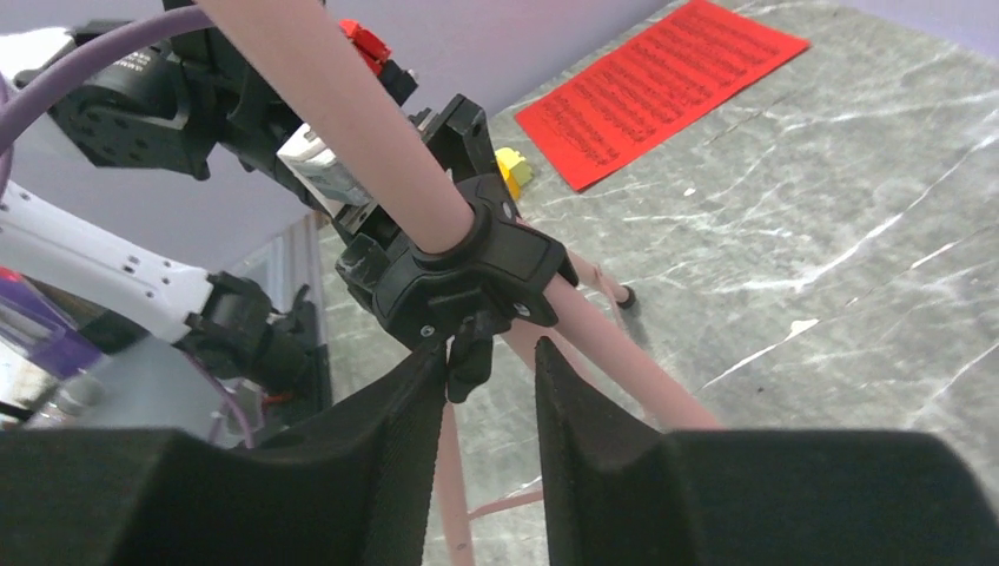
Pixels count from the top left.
Trimming the image from the top edge downward, which of the black collar at (465,271) or the pink pole at (355,112) stays visible longer?
A) the pink pole
B) the black collar
=> B
If the photo were rotated 90 degrees clockwise, which would be further left: the pink pole at (355,112) or the black collar at (465,271)?
A) the pink pole
B) the black collar
=> B
